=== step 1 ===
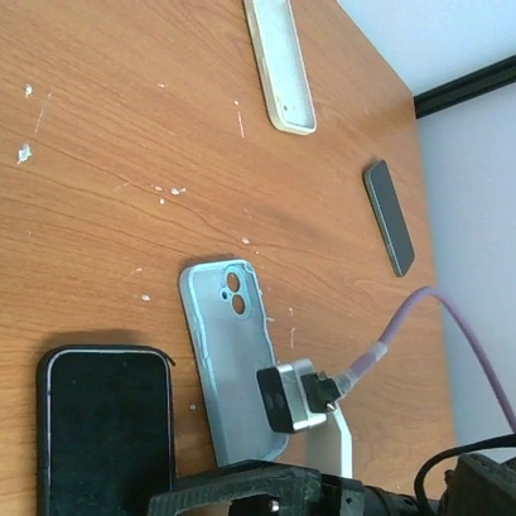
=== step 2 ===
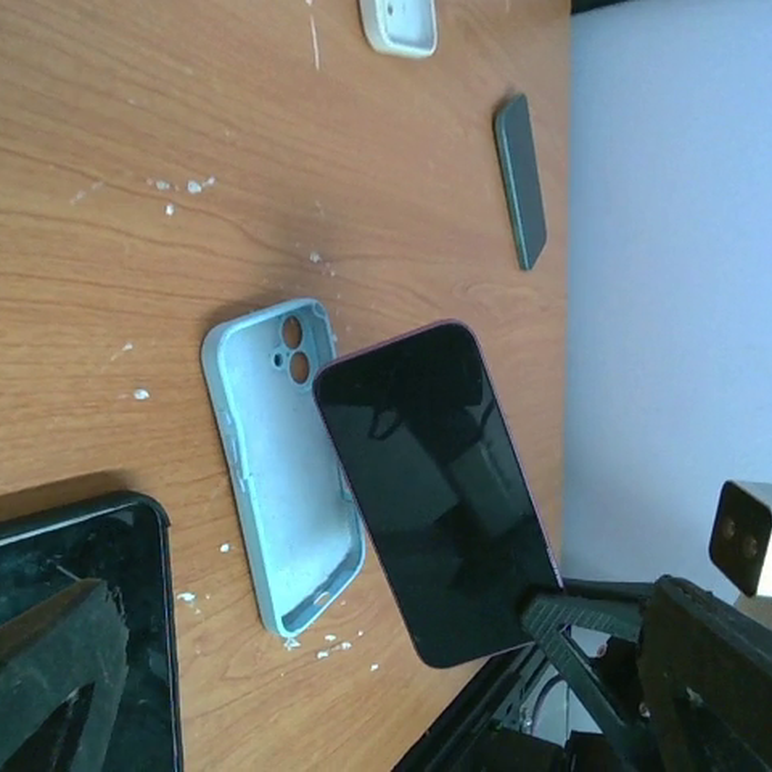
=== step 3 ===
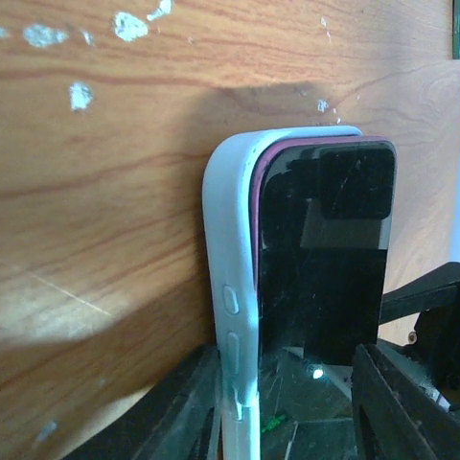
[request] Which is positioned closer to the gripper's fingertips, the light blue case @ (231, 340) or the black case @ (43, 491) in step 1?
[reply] the black case
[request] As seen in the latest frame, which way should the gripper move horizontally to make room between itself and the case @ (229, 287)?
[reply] right
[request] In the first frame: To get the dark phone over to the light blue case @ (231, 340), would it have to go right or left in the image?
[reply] right
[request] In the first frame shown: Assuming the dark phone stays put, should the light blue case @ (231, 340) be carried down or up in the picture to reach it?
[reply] down
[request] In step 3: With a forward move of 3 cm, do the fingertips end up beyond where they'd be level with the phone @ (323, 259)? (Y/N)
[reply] Y
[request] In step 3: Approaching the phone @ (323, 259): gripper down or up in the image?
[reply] up
